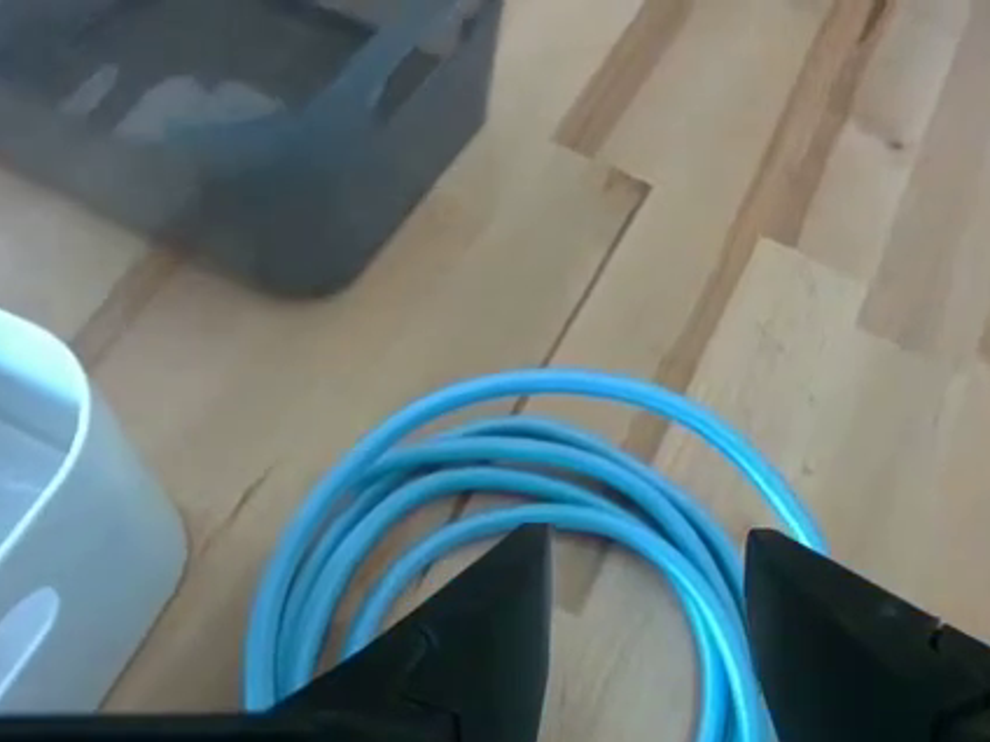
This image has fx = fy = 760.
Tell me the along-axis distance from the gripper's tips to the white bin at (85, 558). Measured along the approach axis, the fingertips are short of the white bin at (85, 558) by 38 mm.
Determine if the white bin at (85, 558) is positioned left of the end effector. Yes
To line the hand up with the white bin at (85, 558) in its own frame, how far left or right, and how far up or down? In the gripper's frame, pointing the fingers straight at the white bin at (85, 558) calls for a shift of 112 mm to the left and 22 mm down.
